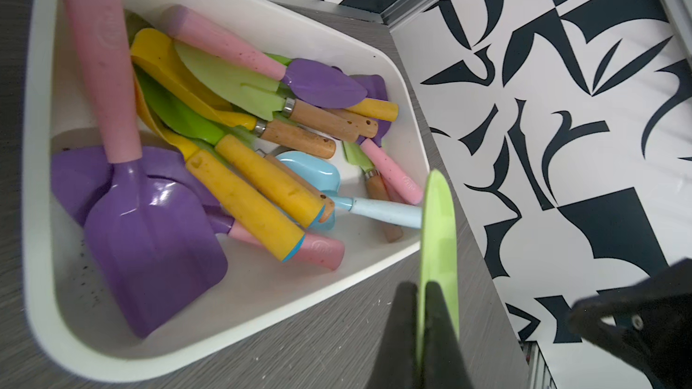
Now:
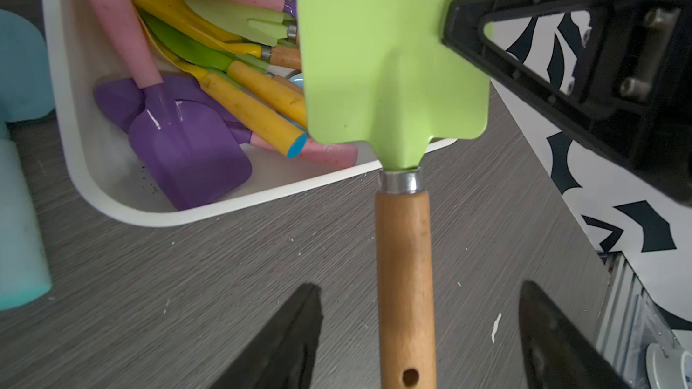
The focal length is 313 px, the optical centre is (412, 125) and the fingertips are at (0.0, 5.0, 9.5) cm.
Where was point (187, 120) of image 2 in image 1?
[160, 205]
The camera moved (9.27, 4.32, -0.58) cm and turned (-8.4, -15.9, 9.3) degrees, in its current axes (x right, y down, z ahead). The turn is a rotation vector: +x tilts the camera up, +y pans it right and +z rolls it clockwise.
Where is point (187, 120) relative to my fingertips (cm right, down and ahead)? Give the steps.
Match in image 1: (160, 205)
Lens distortion: small
Without the rotation = (160, 205) rotated by (8.4, 15.9, -9.3) degrees = (294, 176)
Shift in x = 294 - 187 = 107 px
Pixels from centre = 294 - 412 = -118 px
Depth = (focal length * move right - pixels from centre * move ahead) / shift = (313 * 9.27 - (-118) * (-0.58)) / 107 = (2901.51 - 68.44) / 107 = 2833.07 / 107 = 26.5 cm
Right of the camera = (x - centre x) * depth / focal length = (187 - 412) * 26.5 / 313 = -19.0 cm
Down from the camera = (y - centre y) * depth / focal length = (120 - 125) * 26.5 / 313 = -0.4 cm
From the fingertips = (right, down, depth) - fingertips = (-19.0, -0.4, 26.5) - (0.0, 5.0, 9.5) = (-19.0, -5.4, 17.0) cm
Would closing now pinch that exact spot? no
